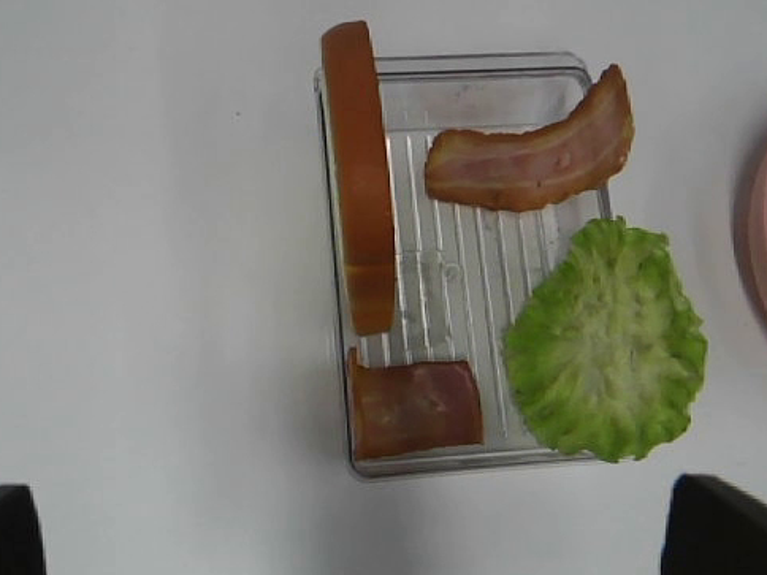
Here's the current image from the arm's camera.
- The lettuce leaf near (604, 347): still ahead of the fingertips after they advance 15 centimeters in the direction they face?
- Yes
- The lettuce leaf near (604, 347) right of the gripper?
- Yes
